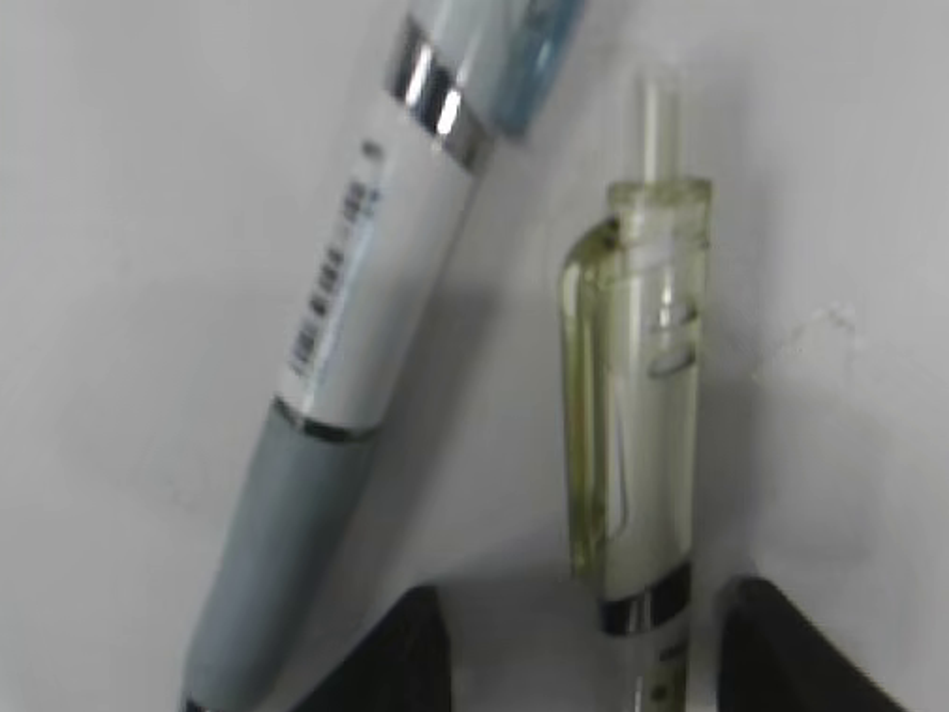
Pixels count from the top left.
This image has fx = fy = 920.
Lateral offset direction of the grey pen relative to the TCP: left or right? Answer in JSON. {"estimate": "left"}
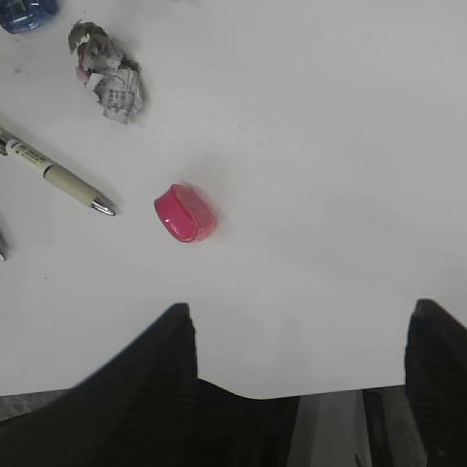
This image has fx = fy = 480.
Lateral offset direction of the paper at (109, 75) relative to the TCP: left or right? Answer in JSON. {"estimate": "left"}
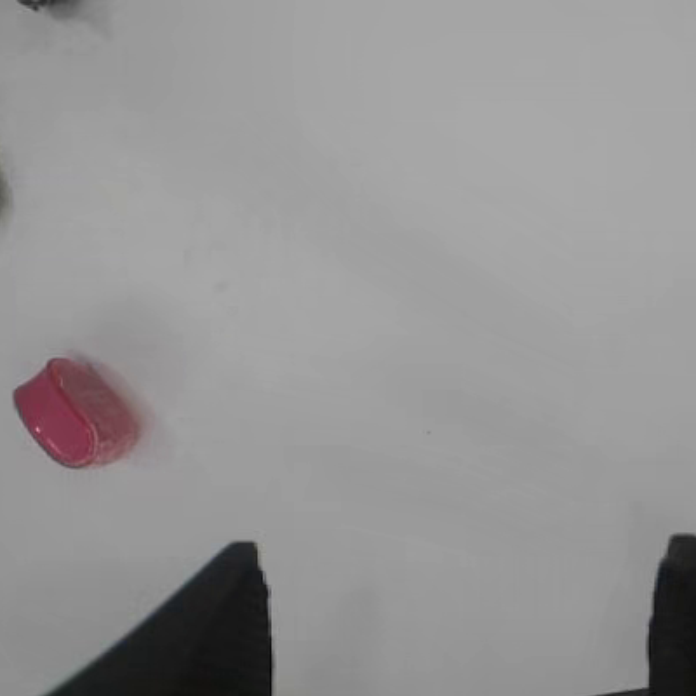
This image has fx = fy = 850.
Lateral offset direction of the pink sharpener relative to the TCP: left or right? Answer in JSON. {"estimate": "left"}
